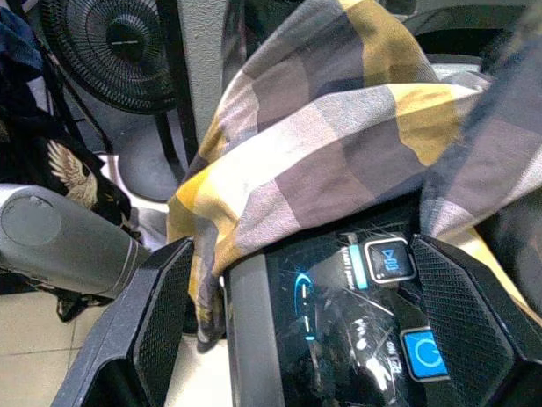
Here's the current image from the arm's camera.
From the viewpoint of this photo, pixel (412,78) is 178 millimetres away.
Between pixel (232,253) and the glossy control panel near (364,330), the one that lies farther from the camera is pixel (232,253).
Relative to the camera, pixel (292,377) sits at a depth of 145 millimetres.
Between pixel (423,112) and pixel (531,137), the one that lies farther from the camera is pixel (423,112).
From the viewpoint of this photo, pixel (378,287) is 143 millimetres away.
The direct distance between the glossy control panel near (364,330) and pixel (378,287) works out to 18 millimetres.
